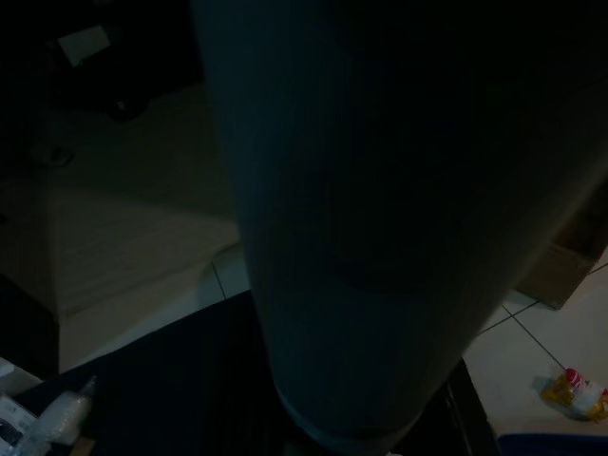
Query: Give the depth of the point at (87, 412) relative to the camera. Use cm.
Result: 84.0 cm.
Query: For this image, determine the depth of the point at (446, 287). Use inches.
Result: 2.7 in.
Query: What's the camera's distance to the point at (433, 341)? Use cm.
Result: 6.5 cm.
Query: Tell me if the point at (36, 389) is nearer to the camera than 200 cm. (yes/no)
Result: Yes.
